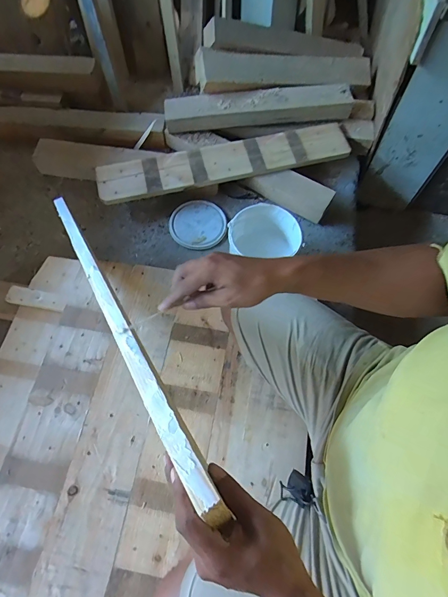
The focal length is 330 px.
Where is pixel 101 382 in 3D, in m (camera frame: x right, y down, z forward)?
(-0.269, 0.186, 0.727)

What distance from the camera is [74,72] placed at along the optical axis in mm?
1204

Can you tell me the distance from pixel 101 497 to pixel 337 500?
1.562ft

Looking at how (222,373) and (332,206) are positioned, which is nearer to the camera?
(222,373)

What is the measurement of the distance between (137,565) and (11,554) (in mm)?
230

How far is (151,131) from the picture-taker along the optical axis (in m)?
1.157

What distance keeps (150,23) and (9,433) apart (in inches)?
55.98

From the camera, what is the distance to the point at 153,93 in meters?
1.306

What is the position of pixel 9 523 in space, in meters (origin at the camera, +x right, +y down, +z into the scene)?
(-0.403, 0.424, 0.622)

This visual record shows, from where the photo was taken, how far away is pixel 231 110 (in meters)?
1.096

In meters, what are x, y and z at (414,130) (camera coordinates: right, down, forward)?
(0.636, -0.563, 1.105)

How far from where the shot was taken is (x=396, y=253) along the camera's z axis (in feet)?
1.298

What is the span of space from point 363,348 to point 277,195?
26.81 inches

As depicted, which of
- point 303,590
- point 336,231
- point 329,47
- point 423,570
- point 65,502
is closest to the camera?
point 423,570

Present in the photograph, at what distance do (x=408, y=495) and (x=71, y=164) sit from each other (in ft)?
4.096

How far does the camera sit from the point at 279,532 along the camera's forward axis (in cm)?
29.7

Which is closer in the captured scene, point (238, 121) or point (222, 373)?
point (222, 373)

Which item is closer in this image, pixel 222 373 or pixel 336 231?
pixel 222 373

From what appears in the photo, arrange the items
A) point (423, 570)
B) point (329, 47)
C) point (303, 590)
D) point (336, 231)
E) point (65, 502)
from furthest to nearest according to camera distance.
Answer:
point (329, 47) → point (336, 231) → point (65, 502) → point (303, 590) → point (423, 570)

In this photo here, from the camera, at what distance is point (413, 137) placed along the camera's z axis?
44.66 inches

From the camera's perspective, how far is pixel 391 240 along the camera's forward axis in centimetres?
149.4

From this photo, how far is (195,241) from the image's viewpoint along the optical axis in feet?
3.397

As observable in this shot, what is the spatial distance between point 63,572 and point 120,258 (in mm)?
746
